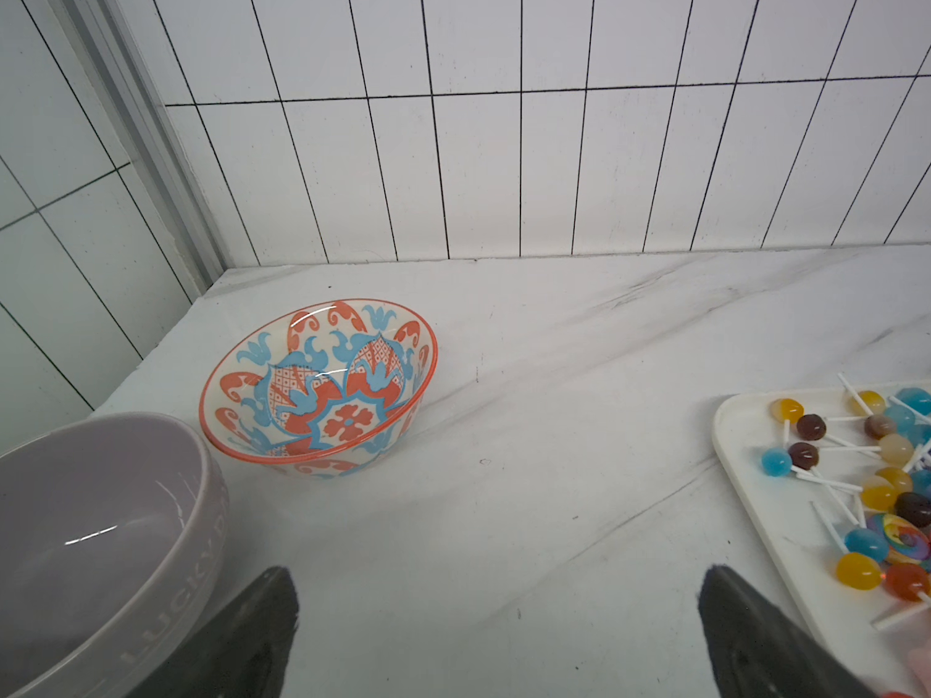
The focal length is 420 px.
Q1. Report the horizontal and vertical correction that brings the gripper in line with the white tray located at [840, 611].
(1) 5.7 inches to the left, 3.1 inches up (2) 5.7 inches to the right, 3.1 inches down (3) 5.7 inches to the right, 3.1 inches up (4) 5.7 inches to the left, 3.1 inches down
A1. (2) 5.7 inches to the right, 3.1 inches down

Q2. Is the gap between the fingertips and the patterned bowl located at [313, 392] smaller than 15 inches?
(1) No (2) Yes
A2. (2) Yes

Q3. Compared with the jaws, is the grey bowl located at [45, 577] on the left or the right?
(1) left (2) right
A3. (1) left

